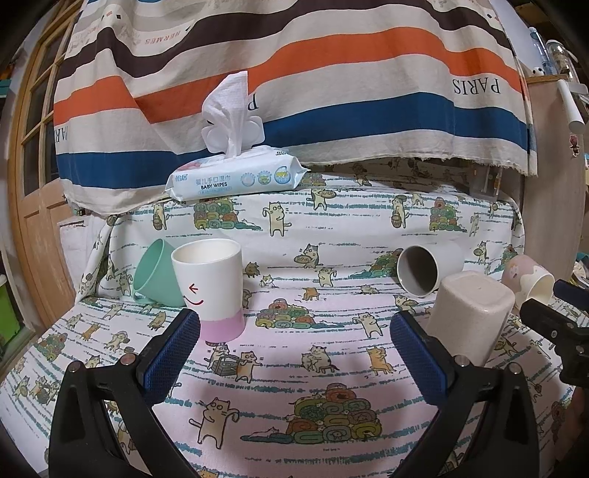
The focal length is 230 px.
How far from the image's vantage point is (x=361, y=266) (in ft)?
1.220

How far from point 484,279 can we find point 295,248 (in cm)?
25.8

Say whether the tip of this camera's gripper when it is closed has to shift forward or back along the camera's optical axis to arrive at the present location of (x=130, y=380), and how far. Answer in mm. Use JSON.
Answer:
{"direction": "back", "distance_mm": 80}

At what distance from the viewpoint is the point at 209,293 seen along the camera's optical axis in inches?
8.22

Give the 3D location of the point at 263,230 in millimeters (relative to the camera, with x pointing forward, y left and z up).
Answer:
(336, 44, 22)

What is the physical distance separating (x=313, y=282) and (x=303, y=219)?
4.27 inches

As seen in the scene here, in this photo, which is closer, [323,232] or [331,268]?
[323,232]

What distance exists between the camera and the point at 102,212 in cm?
29.3

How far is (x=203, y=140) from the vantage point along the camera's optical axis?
14.33 inches

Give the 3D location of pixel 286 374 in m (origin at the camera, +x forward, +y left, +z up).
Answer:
(0.194, 0.007, -0.126)

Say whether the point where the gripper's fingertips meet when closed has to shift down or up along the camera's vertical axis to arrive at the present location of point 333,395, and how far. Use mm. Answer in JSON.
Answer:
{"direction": "down", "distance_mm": 99}

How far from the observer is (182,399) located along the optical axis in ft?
0.506

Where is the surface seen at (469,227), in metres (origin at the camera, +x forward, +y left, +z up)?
(0.349, -0.349, 0.035)

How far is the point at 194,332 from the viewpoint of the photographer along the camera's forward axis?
0.319 feet

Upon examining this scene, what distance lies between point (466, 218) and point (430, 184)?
0.123 meters

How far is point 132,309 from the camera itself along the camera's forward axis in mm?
286

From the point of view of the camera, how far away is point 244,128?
1.063ft

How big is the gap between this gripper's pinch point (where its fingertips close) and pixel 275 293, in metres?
0.211

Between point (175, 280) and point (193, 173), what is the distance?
15.5cm

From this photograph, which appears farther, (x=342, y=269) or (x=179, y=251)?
(x=342, y=269)

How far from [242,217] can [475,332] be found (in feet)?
1.048

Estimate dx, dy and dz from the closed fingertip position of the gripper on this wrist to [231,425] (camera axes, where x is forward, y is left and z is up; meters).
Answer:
(0.006, 0.050, -0.112)

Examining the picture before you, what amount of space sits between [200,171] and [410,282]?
14.75 inches

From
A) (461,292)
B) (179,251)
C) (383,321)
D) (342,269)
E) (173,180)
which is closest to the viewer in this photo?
(461,292)

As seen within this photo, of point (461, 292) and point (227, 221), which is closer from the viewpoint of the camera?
point (461, 292)

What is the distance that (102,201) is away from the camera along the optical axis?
28.8cm

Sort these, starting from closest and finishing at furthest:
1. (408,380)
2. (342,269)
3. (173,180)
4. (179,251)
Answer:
(408,380)
(179,251)
(173,180)
(342,269)
